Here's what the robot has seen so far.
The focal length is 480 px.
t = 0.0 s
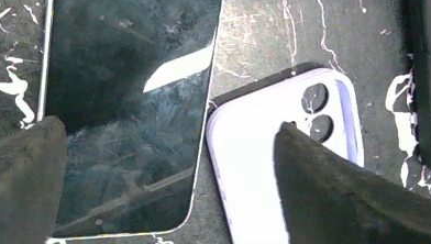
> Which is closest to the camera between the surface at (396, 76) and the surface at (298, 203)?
the surface at (298, 203)
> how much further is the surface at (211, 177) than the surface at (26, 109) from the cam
0.049 m
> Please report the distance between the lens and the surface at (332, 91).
0.245 m
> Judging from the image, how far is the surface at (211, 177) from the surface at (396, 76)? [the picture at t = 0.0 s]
0.113 m
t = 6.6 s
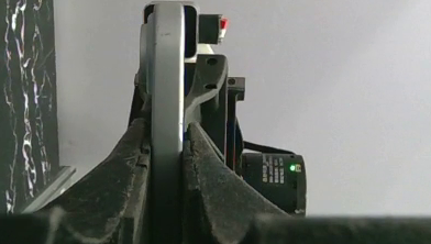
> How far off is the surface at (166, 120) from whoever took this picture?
0.115 m
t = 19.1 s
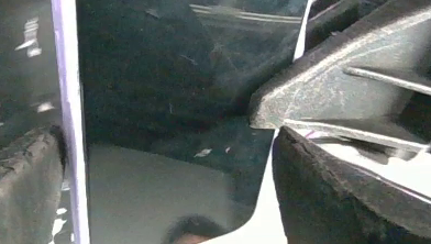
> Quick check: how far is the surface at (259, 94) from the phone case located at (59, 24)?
0.066 m
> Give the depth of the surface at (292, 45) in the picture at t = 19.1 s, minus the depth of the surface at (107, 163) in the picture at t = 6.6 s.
0.045 m
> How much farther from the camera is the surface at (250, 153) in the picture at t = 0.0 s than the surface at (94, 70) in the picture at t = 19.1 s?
0.117 m
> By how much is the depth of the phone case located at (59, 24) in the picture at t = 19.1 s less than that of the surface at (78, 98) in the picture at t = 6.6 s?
0.667 m
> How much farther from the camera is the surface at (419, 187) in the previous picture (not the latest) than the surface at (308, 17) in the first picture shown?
0.568 m
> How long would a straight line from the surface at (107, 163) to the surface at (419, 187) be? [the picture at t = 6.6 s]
0.774 m
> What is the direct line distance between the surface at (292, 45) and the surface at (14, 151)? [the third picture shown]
0.087 m
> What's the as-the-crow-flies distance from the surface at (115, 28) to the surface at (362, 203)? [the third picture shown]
0.070 m
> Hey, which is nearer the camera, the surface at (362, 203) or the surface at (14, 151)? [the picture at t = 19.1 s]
the surface at (362, 203)
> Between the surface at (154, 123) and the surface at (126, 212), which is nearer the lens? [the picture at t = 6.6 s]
the surface at (126, 212)
